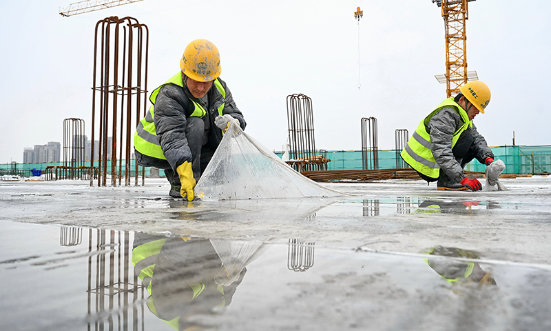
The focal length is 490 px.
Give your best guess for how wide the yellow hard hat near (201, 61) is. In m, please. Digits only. 0.23
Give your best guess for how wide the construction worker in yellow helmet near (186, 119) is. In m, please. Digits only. 0.55
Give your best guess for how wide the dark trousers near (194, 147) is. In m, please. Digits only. 0.39
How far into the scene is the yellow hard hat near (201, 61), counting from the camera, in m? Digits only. 2.72
